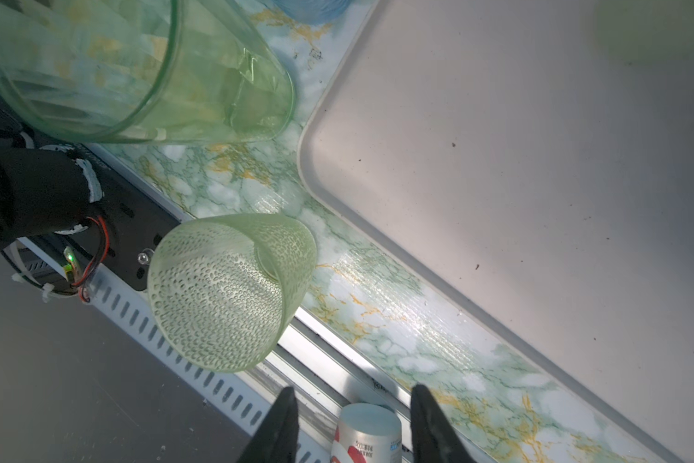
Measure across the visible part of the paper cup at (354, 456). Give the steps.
True span: about 5.1 cm
Edges: (329, 456), (401, 456)
Span in pixels = 401 - 329 = 72 px
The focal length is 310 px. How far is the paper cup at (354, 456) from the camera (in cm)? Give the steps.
Depth = focal length * true span / span in pixels = 310 * 5.1 / 72 = 22.0 cm
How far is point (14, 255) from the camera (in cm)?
29.3
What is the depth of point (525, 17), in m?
0.199
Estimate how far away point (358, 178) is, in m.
0.232
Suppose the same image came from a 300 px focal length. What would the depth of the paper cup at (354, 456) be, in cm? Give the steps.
Depth = focal length * true span / span in pixels = 300 * 5.1 / 72 = 21.2 cm
